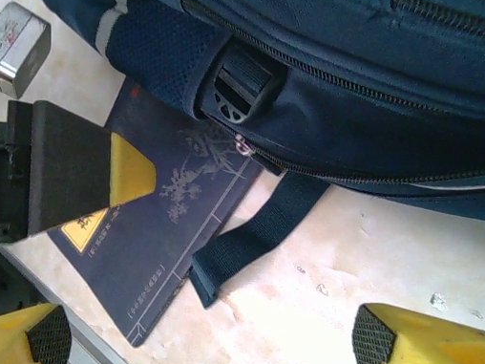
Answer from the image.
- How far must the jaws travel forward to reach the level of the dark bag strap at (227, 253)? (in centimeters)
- 12 centimeters ahead.
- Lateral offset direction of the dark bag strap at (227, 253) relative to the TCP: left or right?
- My answer: right.
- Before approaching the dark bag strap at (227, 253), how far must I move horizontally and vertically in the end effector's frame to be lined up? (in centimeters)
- You'd move 1 centimeter to the right and 6 centimeters down.
